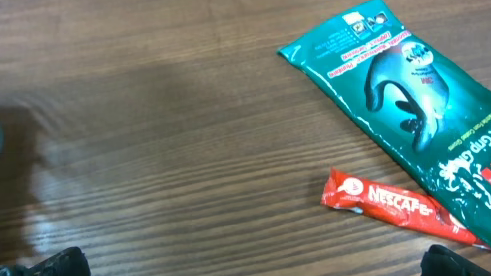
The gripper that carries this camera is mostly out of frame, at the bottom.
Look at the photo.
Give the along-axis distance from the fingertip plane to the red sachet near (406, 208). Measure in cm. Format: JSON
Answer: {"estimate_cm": 13.0}
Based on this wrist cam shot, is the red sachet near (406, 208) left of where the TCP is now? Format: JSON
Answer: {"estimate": false}
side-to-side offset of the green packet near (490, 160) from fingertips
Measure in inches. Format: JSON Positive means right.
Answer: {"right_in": 7.5}
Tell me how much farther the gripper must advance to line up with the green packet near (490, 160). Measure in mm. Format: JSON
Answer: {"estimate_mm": 162}
